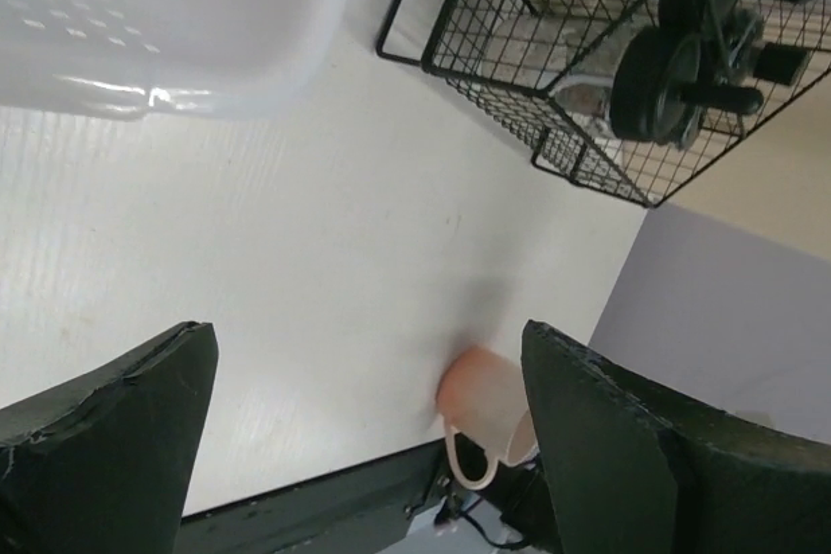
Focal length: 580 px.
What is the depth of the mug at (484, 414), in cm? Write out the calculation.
Physical span ≈ 11.7 cm
Edges: (469, 348), (497, 468)
Apparent span = √((497 - 469)² + (468 - 348)²) = 123 px
Distance = focal length · physical span / apparent span = 580 · 11.7 / 123 = 55.2 cm
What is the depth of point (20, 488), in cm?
6.9
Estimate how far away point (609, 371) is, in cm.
10.4
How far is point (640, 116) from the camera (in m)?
0.313
